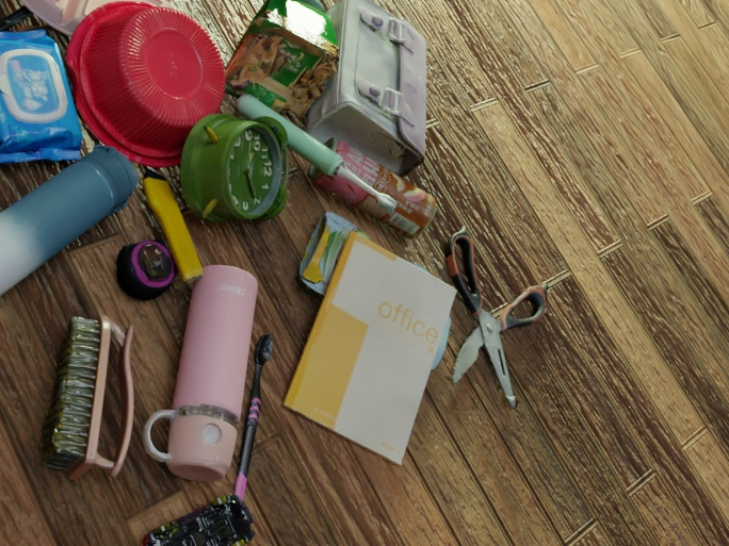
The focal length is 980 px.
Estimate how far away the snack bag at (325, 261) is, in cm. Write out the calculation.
Edge pixels: (308, 241), (449, 331)
Physical span parallel to the image plane ≈ 18.7 cm
Span in the image = √((449 - 308)² + (331 - 241)²) = 167 px
Distance from the camera = focal length × physical span / span in the image = 980 × 18.7 / 167 = 109.7 cm
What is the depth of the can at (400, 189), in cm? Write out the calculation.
Edge pixels: (310, 168), (420, 233)
Physical span parallel to the image plane ≈ 14.9 cm
Span in the image = √((420 - 310)² + (233 - 168)²) = 128 px
Distance from the camera = focal length × physical span / span in the image = 980 × 14.9 / 128 = 114.1 cm
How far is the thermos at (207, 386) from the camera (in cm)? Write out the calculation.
Edge pixels: (245, 270), (177, 476)
Physical span parallel to the image plane ≈ 20.7 cm
Span in the image = √((245 - 177)² + (476 - 270)²) = 217 px
Distance from the camera = focal length × physical span / span in the image = 980 × 20.7 / 217 = 93.5 cm
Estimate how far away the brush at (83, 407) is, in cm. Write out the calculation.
Edge pixels: (107, 317), (70, 478)
Physical span parallel to the image plane ≈ 14.8 cm
Span in the image = √((107 - 70)² + (478 - 317)²) = 165 px
Distance from the camera = focal length × physical span / span in the image = 980 × 14.8 / 165 = 87.9 cm
